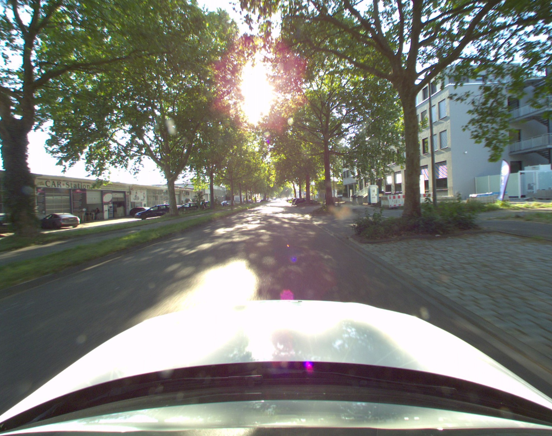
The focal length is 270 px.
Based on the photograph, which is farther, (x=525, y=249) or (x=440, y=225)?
(x=440, y=225)

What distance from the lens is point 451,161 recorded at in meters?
27.6

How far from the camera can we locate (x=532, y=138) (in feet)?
89.2

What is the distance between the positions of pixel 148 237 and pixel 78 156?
41.2 ft

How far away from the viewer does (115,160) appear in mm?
24717

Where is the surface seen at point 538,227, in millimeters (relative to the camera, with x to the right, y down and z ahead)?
(8396, 281, 8657)

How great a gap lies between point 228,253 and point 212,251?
2.18 feet

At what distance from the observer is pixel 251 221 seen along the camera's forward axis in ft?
61.9

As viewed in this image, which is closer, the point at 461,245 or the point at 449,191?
the point at 461,245

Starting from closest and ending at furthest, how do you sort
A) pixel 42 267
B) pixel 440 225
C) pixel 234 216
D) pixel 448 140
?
pixel 42 267
pixel 440 225
pixel 234 216
pixel 448 140

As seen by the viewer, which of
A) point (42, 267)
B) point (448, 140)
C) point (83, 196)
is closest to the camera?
point (42, 267)

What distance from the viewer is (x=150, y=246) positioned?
1001cm

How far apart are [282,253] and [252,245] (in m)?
1.55

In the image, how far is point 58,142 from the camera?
1905 centimetres

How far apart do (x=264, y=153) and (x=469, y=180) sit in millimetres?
28546

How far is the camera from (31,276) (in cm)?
584

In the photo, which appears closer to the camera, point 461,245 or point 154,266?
point 154,266

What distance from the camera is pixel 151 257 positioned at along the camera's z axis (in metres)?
7.79

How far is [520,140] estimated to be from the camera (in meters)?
26.1

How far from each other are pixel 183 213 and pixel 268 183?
4908cm

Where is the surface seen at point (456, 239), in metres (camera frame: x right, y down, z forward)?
(5.33, 0.62, 8.02)

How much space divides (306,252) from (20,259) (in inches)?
286

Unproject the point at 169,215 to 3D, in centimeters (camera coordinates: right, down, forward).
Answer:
(-1000, -30, 2519)
